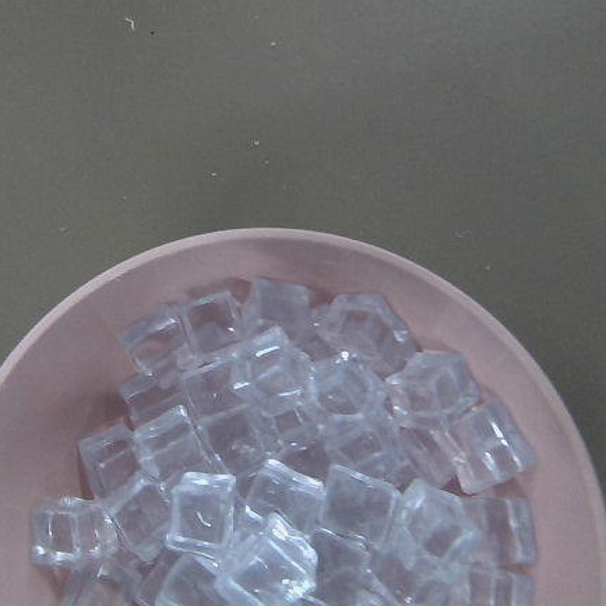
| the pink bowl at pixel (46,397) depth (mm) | 227 |
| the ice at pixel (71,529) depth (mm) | 241 |
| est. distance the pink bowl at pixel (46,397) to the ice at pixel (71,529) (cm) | 5 |
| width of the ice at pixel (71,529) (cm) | 3 |
